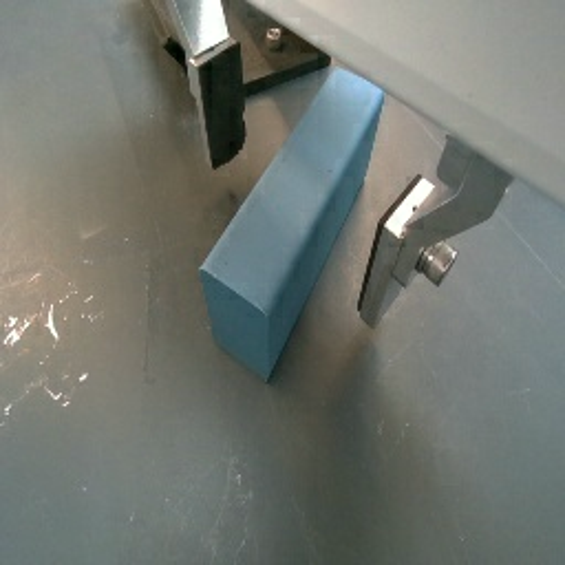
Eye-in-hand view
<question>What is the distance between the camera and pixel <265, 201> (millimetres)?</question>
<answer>119 mm</answer>
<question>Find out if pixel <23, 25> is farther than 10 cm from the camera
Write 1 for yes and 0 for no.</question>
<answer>1</answer>
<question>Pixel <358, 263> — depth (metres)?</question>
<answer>0.159 m</answer>
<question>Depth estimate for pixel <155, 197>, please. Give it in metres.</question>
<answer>0.174 m</answer>
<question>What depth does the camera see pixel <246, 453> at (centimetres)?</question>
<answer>12.2 cm</answer>
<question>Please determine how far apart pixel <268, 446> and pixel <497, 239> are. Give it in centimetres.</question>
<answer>13.4 cm</answer>
